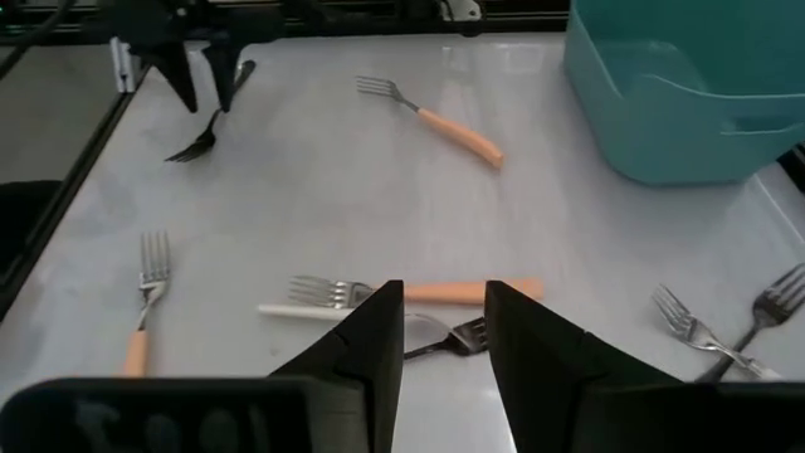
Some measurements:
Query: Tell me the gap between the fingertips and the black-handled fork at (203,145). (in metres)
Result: Approx. 0.415 metres.
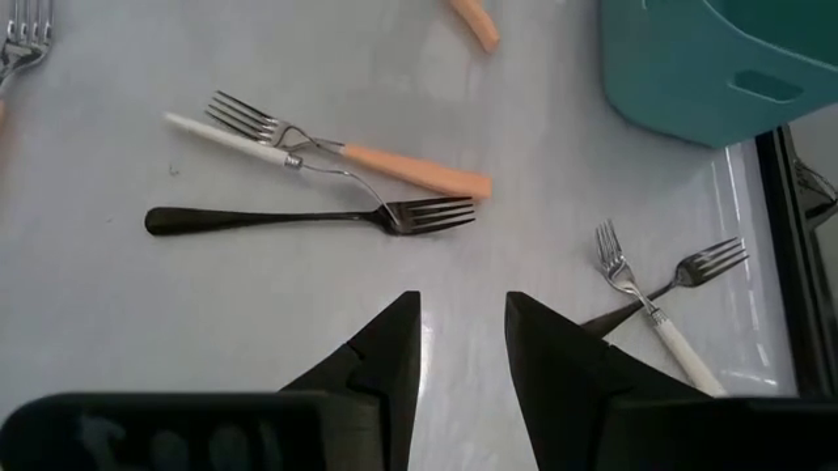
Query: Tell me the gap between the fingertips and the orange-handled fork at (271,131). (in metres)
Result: Approx. 0.241 metres.
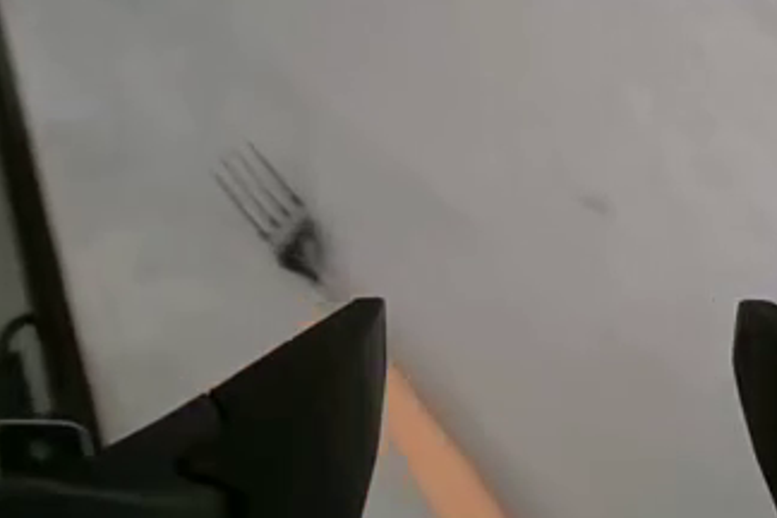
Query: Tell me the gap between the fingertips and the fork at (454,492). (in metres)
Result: Approx. 0.172 metres.
